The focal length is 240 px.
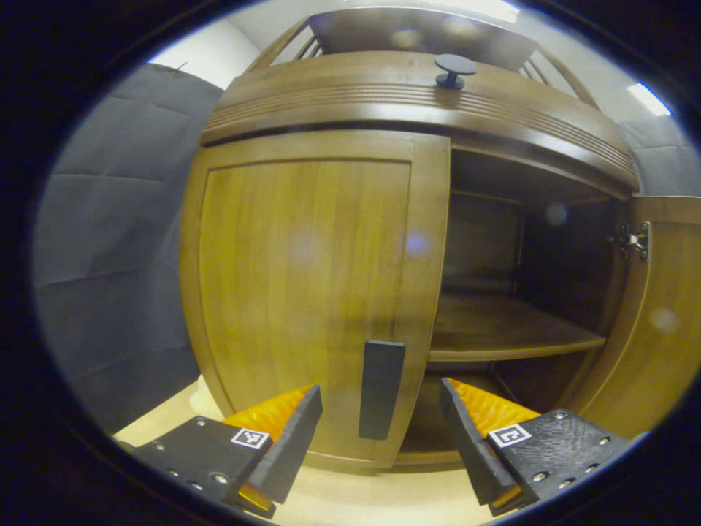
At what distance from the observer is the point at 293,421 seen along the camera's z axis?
8.8 centimetres

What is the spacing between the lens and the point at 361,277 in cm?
15.5

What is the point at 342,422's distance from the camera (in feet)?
0.589

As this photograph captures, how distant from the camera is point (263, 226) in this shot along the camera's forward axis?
0.161m

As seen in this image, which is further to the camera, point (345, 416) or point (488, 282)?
point (488, 282)

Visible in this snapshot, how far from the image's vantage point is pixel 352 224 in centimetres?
15.1

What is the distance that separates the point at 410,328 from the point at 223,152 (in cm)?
22.0

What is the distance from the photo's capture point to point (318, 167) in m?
0.148

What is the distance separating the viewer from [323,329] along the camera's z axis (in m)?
0.165

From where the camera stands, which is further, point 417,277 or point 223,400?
point 223,400

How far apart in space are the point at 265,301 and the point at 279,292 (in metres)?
0.016

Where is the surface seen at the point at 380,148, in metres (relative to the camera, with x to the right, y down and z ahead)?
(0.018, -0.088, 0.140)

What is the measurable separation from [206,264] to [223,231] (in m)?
0.038

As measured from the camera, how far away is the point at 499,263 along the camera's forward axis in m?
0.433

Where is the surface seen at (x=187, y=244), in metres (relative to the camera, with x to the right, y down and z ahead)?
(-0.151, -0.020, 0.176)

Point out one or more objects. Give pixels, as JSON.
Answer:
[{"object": "round knob", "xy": [453, 69]}, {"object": "wooden shoe cabinet", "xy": [417, 109]}, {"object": "inner shelf", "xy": [512, 337]}]

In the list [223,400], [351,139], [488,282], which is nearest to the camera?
[351,139]

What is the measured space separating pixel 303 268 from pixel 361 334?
6.7 centimetres
